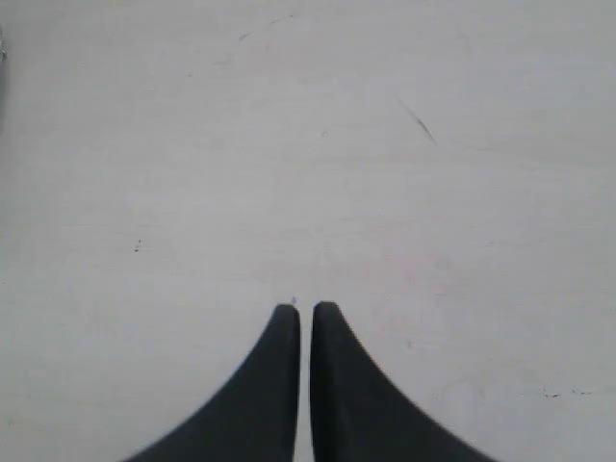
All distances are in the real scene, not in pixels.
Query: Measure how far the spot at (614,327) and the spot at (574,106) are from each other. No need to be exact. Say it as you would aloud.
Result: fourteen centimetres
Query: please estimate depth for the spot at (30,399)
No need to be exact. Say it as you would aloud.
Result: forty-three centimetres
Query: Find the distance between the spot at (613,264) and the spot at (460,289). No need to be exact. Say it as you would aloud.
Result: nine centimetres
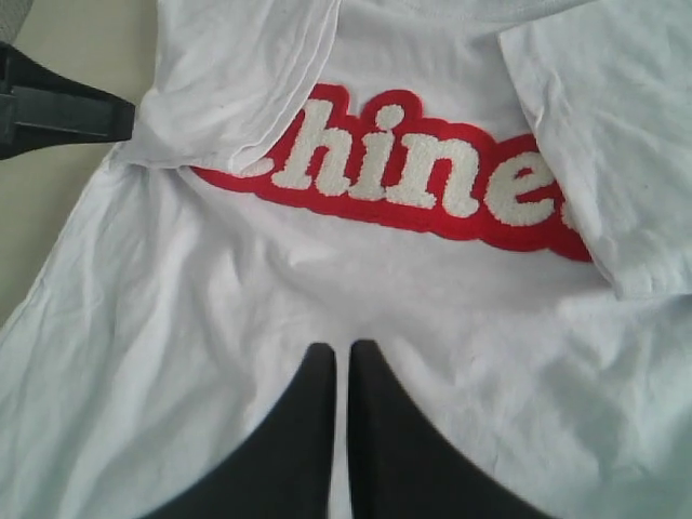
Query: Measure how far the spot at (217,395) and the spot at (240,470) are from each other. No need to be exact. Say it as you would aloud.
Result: twenty-two centimetres
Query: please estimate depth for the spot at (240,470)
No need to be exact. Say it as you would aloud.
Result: seven centimetres
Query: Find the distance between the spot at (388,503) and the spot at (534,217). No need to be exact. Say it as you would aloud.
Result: twenty-two centimetres
